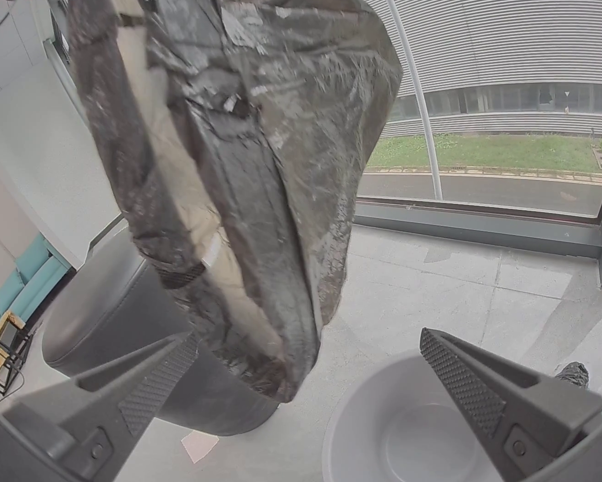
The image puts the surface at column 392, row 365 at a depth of 10.3 inches.
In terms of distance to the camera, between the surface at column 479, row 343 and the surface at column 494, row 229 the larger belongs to the surface at column 494, row 229.
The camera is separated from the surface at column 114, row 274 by 11.0 inches.
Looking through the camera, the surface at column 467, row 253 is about 21.4 inches away.
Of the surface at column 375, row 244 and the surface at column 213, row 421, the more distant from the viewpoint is the surface at column 375, row 244.
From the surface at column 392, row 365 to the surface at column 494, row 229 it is 18.7 inches.
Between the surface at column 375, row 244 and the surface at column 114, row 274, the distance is 26.0 inches.
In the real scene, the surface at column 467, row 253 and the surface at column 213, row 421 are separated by 27.2 inches, point to point.
